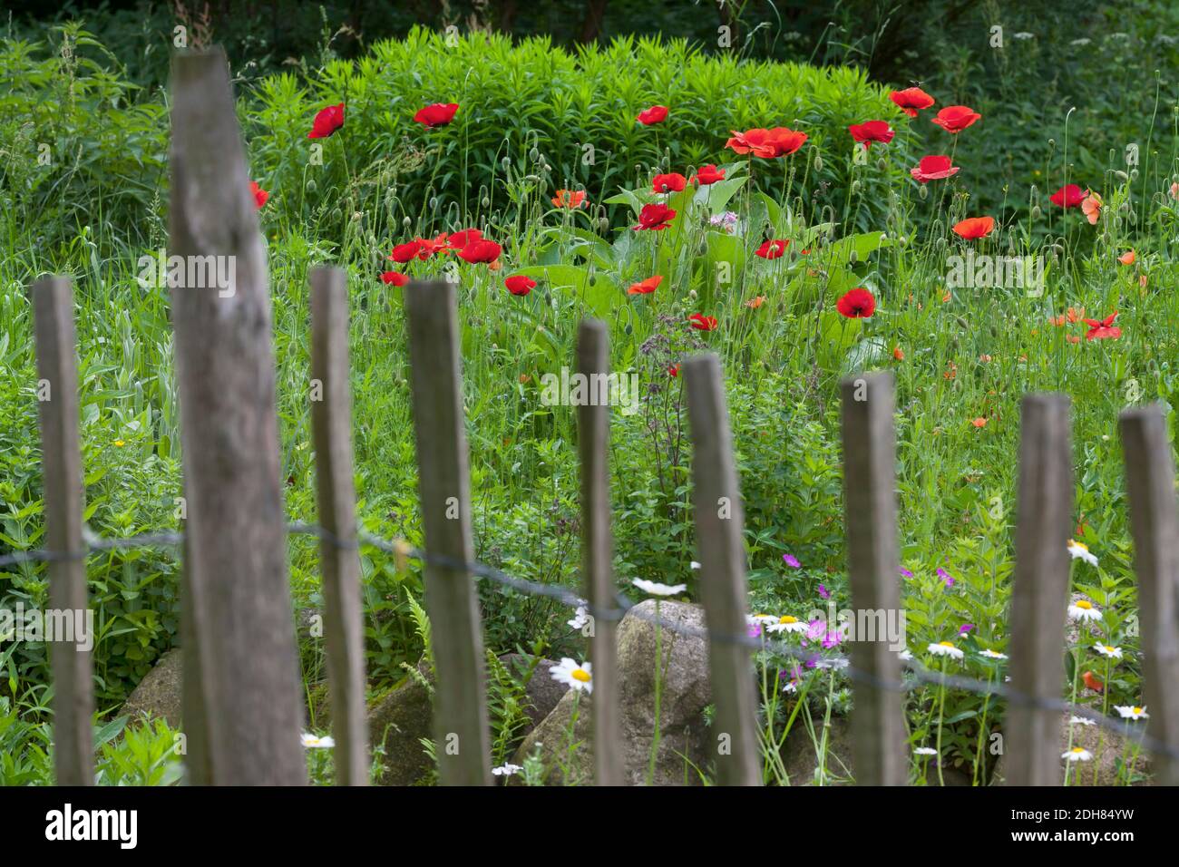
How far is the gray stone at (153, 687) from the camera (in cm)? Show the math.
Opposite edges: (177, 647), (177, 727)
Real size: about 17.8 cm
Size in pixels = 727 - 647 = 80 px
Focal length: about 2520 px
Distance = focal length * real size / size in pixels = 2520 * 17.8 / 80 = 560.7 cm
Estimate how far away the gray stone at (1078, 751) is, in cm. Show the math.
Opposite edges: (995, 766), (1149, 767)
Real size: about 29.8 cm
Size in pixels = sqrt((1149 - 995)^2 + (767 - 766)^2) = 154 px
Distance = focal length * real size / size in pixels = 2520 * 29.8 / 154 = 487.6 cm
